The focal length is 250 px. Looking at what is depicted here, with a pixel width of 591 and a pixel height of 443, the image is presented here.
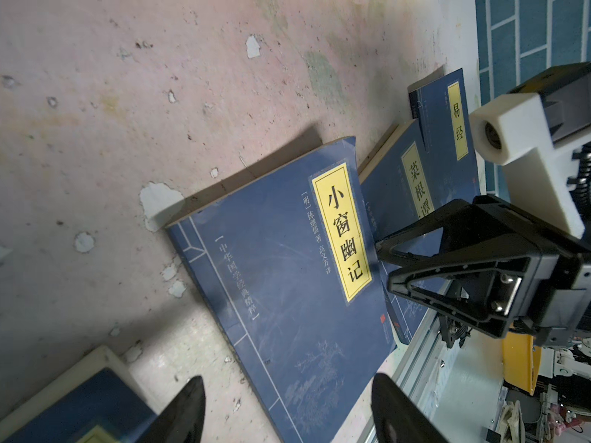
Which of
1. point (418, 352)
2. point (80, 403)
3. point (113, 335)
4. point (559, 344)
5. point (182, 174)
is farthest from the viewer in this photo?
point (418, 352)

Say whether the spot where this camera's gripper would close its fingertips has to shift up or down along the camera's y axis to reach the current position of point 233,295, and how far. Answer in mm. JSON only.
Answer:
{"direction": "up", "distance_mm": 21}

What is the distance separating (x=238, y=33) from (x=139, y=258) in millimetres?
123

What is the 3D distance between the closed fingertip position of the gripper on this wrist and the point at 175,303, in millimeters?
64

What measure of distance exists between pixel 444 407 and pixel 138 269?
47.8 cm

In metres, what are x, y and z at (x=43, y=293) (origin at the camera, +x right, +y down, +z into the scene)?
(-0.091, 0.024, 0.085)

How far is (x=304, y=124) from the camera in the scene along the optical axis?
178 millimetres

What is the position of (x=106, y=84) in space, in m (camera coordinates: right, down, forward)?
(-0.076, -0.051, 0.101)

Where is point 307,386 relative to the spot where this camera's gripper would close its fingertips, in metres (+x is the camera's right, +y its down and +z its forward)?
(0.012, 0.048, 0.074)

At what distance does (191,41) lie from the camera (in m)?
0.125

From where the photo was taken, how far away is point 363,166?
0.747 feet

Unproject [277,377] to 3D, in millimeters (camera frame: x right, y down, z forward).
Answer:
(-11, 89, 146)

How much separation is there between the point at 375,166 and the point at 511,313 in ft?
0.439

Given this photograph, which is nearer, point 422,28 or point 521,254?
point 521,254

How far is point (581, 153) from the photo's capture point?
13.2cm

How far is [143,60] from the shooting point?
11.1 cm

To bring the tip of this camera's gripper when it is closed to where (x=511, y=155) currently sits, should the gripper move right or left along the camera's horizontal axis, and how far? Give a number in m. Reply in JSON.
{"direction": "right", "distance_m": 0.114}

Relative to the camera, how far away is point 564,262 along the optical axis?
0.140m

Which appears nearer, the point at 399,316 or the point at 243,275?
the point at 243,275

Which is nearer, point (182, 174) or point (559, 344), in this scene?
point (182, 174)

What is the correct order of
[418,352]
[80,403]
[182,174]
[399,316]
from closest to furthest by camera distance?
[80,403] < [182,174] < [399,316] < [418,352]

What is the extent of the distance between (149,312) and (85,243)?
0.037m

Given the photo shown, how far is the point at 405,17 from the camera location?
284 millimetres

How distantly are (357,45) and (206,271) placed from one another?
0.701 ft

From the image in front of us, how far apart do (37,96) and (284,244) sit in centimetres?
11.7

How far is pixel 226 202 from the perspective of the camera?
123 millimetres

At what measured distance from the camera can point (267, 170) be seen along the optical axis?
6.15 inches
